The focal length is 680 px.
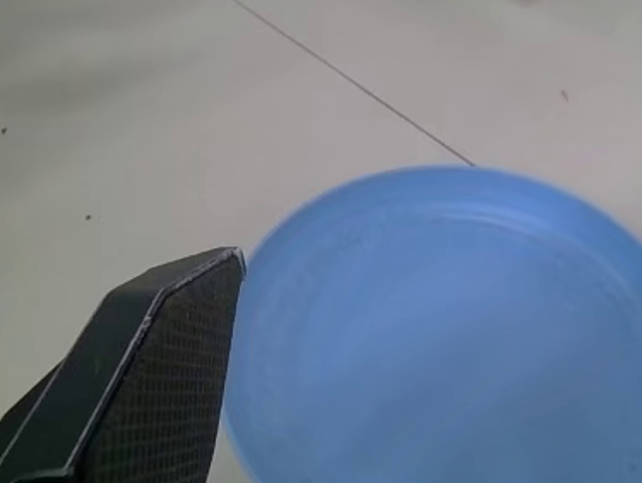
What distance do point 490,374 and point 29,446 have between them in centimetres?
23.9

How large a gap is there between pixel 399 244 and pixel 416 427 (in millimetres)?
96

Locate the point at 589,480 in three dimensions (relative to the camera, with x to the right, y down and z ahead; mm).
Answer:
(99, 88, 241)

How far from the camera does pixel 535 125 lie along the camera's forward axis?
401mm

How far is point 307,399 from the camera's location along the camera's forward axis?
0.268m

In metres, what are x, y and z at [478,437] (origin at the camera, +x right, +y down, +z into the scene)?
(0.061, 0.076, 0.258)

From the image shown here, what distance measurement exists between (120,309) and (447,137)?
0.339m

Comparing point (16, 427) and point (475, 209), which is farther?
point (475, 209)

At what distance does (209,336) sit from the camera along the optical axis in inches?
3.55

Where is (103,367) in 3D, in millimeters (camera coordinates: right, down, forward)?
(-21, 12, 68)

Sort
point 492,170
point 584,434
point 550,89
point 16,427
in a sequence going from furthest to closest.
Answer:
point 550,89 > point 492,170 > point 584,434 > point 16,427

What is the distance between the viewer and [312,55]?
451 mm

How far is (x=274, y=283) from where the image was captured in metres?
0.291

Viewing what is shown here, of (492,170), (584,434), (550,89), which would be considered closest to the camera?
(584,434)

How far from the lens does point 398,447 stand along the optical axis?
0.836ft

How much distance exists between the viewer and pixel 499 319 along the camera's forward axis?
29.5 cm

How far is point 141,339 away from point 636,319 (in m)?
0.270

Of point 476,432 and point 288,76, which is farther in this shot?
point 288,76

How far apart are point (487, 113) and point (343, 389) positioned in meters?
0.217

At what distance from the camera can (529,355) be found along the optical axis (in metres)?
0.282

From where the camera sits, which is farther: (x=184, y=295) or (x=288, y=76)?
(x=288, y=76)

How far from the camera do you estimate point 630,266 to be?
30.4cm

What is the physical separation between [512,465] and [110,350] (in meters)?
0.214
